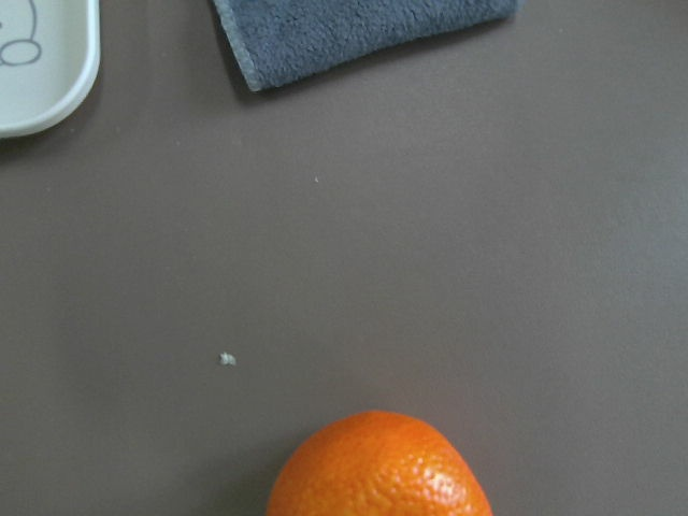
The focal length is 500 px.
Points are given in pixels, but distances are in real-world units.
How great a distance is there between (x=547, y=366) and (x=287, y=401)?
10.2 cm

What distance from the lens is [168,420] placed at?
19.3cm

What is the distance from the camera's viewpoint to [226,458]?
0.19 m

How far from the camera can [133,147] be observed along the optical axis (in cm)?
21.1

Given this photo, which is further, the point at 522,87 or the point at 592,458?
the point at 522,87

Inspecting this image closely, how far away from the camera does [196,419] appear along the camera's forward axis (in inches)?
7.61

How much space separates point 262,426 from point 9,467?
0.328 ft

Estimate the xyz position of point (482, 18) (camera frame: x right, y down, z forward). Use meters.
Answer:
(0.058, -0.101, 0.210)

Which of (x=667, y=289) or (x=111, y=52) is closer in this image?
(x=667, y=289)

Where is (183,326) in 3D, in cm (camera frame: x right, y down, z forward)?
(-6.5, 2.8, 19.9)

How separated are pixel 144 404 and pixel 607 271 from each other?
0.627ft

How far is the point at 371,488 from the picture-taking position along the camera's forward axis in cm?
13.9

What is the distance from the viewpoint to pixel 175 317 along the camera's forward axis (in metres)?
0.20

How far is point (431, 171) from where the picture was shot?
0.679 feet

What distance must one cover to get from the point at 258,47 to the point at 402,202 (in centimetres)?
8.5

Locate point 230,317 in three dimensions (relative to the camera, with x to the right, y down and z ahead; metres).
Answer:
(-0.046, 0.025, 0.199)

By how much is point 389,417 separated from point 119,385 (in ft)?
0.35

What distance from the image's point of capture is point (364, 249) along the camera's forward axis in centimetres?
20.3

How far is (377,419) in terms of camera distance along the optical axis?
16.2cm

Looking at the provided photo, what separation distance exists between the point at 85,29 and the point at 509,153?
7.44 inches
